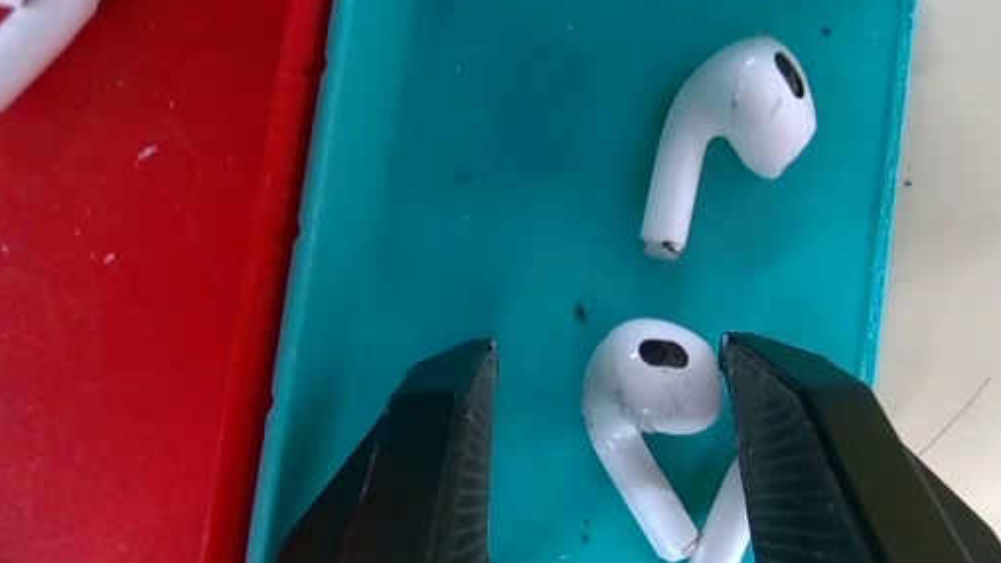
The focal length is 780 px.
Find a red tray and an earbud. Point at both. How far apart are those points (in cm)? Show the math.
Red tray: pixel (121, 208), depth ≈ 11.9 cm
Earbud: pixel (652, 378), depth ≈ 10.9 cm
Offset across the image ≈ 8.5 cm
Depth offset = 11.9 - 10.9 = 1.0 cm
Straight-line distance = sqrt(offset across the image^2 + depth offset^2) = sqrt(8.5^2 + 1.0^2) = 8.6 cm
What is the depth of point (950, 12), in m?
0.138
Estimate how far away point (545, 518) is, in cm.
12.1
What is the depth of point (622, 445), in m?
0.114
